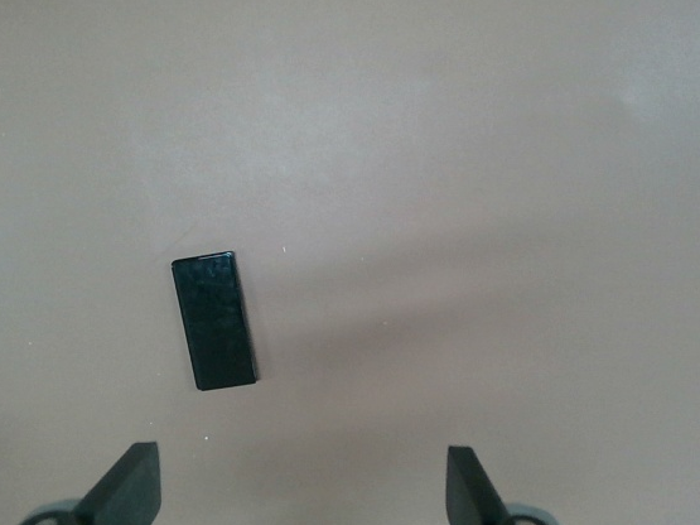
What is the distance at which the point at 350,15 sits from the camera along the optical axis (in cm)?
52.9

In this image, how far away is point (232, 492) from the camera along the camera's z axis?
587 mm

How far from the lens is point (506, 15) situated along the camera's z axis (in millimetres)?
534

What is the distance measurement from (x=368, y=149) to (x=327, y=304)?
18.1 centimetres

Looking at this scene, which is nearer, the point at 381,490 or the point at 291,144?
the point at 291,144

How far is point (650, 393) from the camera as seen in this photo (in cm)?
58.5

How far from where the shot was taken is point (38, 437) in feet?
1.88

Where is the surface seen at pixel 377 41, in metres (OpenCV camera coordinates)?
(0.030, -0.239, 0.533)

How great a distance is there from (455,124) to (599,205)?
0.19 meters

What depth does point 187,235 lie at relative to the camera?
0.55 meters

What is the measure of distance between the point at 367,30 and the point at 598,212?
0.33 m

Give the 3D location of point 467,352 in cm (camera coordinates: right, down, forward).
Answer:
(13.8, 10.7, 57.5)

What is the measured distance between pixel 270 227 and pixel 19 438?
40.2cm

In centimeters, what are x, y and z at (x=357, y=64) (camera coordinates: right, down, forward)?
(0.8, -21.4, 53.5)

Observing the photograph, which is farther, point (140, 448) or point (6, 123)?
point (6, 123)

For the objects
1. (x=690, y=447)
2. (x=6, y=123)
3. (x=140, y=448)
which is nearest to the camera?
(x=140, y=448)

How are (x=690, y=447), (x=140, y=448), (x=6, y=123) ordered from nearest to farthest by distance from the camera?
(x=140, y=448)
(x=6, y=123)
(x=690, y=447)

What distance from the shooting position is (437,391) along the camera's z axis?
58.0 cm

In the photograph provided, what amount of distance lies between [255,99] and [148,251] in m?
0.21

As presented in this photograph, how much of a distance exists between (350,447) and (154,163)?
402mm

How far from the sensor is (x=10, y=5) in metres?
0.52

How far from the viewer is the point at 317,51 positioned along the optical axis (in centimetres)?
53.3

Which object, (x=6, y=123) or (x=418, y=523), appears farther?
(x=418, y=523)
